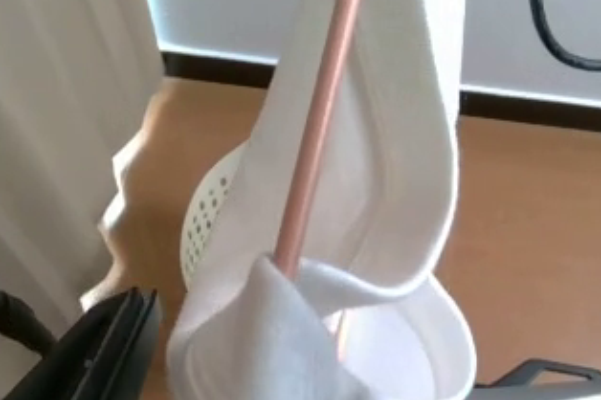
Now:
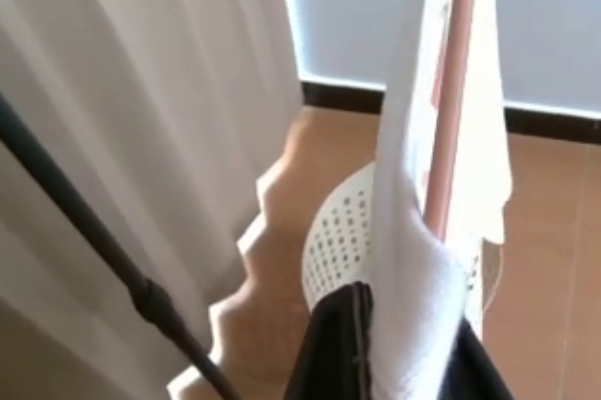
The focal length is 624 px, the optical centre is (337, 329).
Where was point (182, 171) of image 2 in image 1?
[38, 154]
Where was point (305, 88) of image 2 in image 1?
[165, 59]
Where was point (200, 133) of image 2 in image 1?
[54, 111]
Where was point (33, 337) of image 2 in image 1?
out of view
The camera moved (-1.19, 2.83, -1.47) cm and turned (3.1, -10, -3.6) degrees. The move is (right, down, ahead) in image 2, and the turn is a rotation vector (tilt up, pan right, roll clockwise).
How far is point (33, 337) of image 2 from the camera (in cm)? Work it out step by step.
Same point in image 1: out of view, so can't triangulate
Estimated depth ~ 78.3 cm
